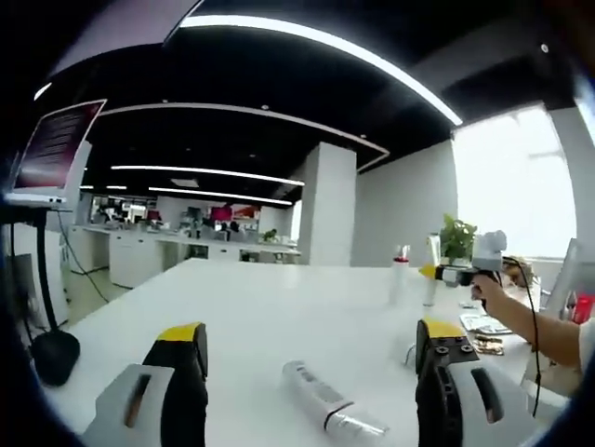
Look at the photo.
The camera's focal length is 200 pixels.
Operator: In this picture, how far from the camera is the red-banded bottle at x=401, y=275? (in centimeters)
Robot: 47.7 centimeters
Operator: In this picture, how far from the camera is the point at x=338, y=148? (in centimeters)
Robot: 318.3 centimeters
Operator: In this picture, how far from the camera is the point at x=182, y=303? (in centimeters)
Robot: 33.4 centimeters
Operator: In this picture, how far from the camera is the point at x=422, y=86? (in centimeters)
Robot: 134.6 centimeters
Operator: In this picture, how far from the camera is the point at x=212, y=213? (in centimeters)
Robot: 443.0 centimeters
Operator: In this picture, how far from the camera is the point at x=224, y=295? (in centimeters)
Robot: 44.4 centimeters
